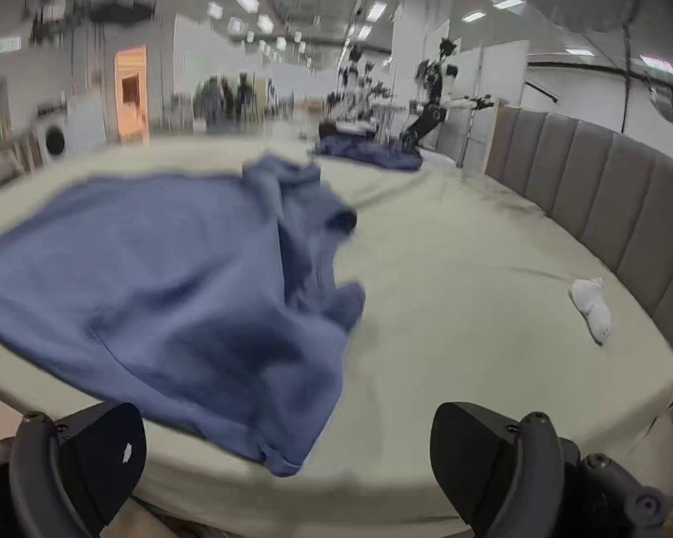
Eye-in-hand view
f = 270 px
Depth order question: does the spot at pixel (158, 441) come after the spot at pixel (60, 310) going away from the camera? no
Tell me which of the spot at pixel (171, 119) and the spot at pixel (493, 300) sits nearer to the lens. the spot at pixel (493, 300)
How far does the spot at pixel (406, 158) lie from the point of view of this shot? 83.1 cm
Need depth of the spot at pixel (75, 126) from the camera. 158.3 cm
Need depth of the spot at pixel (373, 473) from the camera. 12.4 cm
